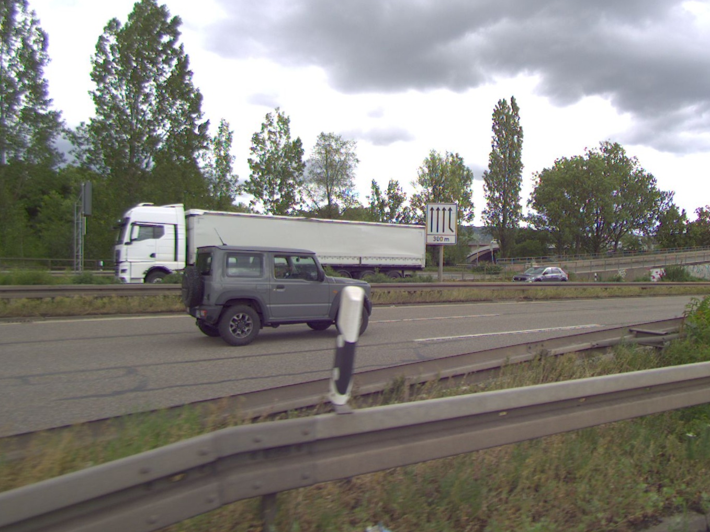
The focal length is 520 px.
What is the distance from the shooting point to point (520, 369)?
5.35 metres

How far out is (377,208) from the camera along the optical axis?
181ft

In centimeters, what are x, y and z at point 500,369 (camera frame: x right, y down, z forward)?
(157, 107, 539)

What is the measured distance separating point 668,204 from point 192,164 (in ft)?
195

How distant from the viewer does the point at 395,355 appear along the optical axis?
808cm

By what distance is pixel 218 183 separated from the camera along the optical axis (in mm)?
44933

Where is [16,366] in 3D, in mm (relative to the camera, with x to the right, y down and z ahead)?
(-4438, 1278, 7225)

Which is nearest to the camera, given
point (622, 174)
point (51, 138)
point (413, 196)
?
point (51, 138)

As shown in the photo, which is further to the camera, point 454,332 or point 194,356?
point 454,332

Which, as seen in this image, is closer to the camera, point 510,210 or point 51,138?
point 51,138

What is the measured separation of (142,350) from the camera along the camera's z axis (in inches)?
328

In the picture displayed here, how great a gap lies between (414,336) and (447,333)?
93 cm

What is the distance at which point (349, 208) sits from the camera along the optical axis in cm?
5849

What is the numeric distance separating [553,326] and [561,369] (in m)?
6.57

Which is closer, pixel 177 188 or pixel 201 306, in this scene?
pixel 201 306

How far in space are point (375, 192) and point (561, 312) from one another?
152 feet

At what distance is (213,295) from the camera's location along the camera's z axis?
891cm

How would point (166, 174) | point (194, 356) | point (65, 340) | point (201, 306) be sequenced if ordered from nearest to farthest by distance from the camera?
point (194, 356), point (201, 306), point (65, 340), point (166, 174)

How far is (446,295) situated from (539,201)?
54058mm

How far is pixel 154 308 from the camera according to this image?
8804 mm

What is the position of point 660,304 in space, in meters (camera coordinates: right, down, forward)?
(11.62, 1.41, 18.63)

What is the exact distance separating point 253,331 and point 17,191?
33870 mm

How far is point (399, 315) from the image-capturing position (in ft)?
46.5
